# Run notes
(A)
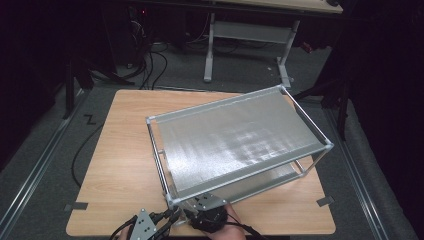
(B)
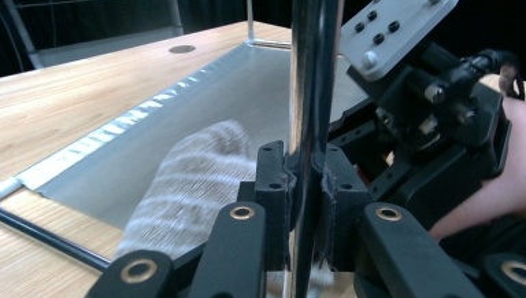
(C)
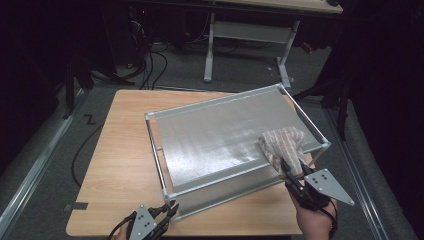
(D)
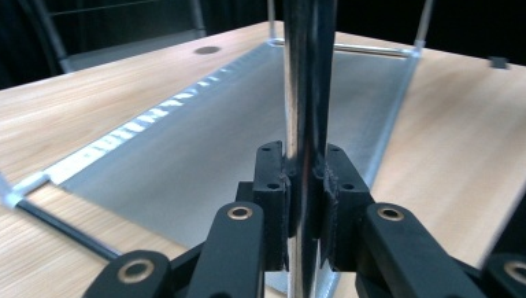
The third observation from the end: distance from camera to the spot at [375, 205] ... 7.5cm
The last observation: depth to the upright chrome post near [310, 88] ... 7.4cm
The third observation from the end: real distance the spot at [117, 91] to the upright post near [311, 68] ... 41.3cm
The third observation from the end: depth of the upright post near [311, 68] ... 7.5cm
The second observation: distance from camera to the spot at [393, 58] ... 10.9cm
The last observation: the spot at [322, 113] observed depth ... 7.8cm
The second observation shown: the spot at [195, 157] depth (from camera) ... 17.4cm
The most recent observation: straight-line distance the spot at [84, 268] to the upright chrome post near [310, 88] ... 20.0cm
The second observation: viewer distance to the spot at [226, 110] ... 37.3cm
